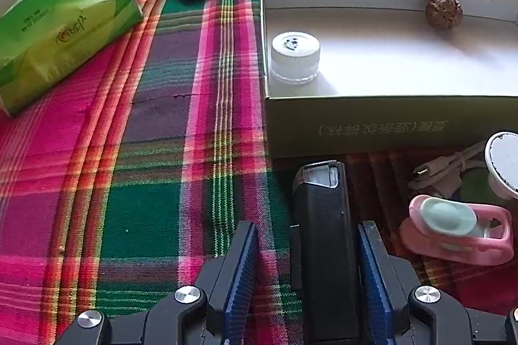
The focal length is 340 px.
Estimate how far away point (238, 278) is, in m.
0.088
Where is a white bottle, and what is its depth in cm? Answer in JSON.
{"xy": [295, 57], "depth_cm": 16.8}
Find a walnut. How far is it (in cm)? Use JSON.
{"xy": [440, 9], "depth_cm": 21.9}
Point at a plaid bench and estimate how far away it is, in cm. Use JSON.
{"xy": [154, 200], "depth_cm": 13.6}
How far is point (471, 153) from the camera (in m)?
0.148
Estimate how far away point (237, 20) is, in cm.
23.1
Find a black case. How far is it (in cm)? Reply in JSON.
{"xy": [325, 260], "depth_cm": 10.4}
